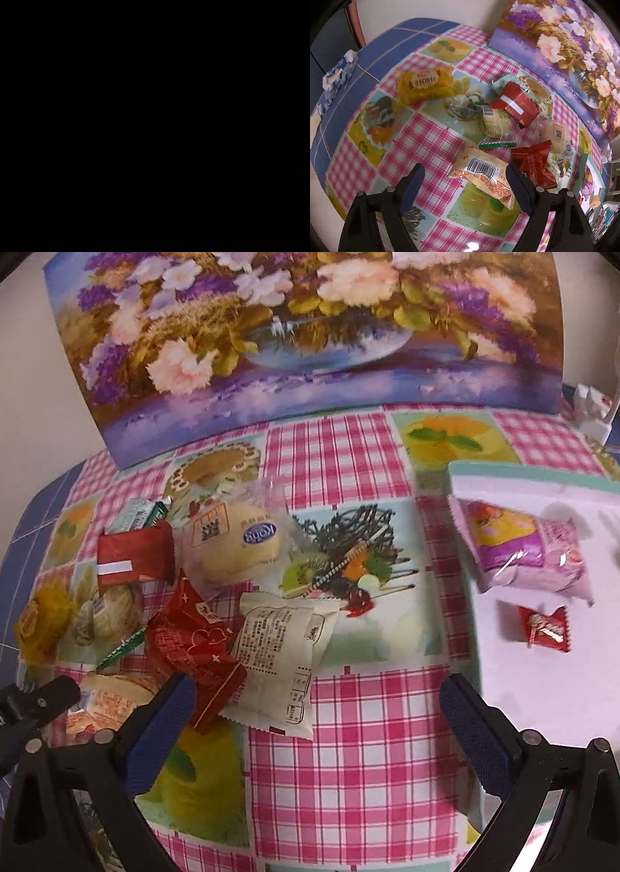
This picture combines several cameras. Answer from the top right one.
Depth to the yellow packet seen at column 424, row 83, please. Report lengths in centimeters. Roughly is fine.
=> about 15 cm
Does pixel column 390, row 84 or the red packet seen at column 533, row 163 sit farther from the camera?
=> pixel column 390, row 84
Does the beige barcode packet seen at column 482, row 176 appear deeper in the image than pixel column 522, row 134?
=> no
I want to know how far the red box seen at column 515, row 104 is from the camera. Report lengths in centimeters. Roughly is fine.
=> about 16 cm
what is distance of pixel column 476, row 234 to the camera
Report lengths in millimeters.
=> about 136 mm
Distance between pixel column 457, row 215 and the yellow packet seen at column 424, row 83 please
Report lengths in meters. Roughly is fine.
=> about 0.20 m
